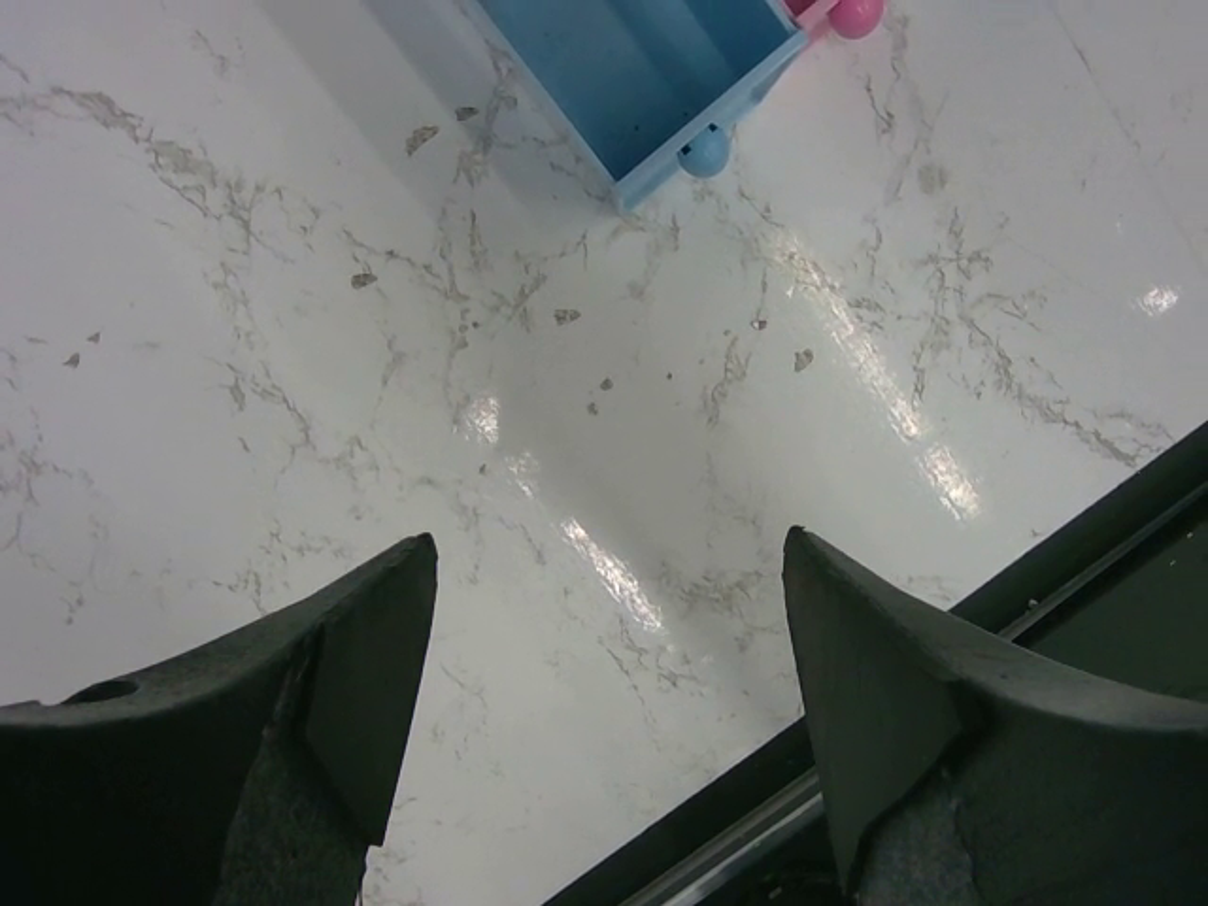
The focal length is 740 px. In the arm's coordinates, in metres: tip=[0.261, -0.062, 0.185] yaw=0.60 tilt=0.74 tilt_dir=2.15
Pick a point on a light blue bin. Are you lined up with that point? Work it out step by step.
Light blue bin: at (652, 80)
Where the gripper would land if lowered vertically: (605, 441)
Gap right in the picture ≈ 0.020 m
Gap up in the picture ≈ 0.148 m
Picture right, in the arm's axes = (cos(yaw), sin(yaw)) = (cos(0.60), sin(0.60)) = (0.825, 0.565)
Picture up, in the arm's axes = (-sin(yaw), cos(yaw)) = (-0.565, 0.825)
Move = gap right × picture right + gap up × picture up = 0.020 × (0.825, 0.565) + 0.148 × (-0.565, 0.825) = (-0.067, 0.133) m
Target = tip + move = (0.261, -0.062) + (-0.067, 0.133) = (0.194, 0.071) m
Length of the move = √((-0.067)² + 0.133²) = 0.149 m
Lined up (within 0.02 m)? 0.149 ≥ 0.02, so no
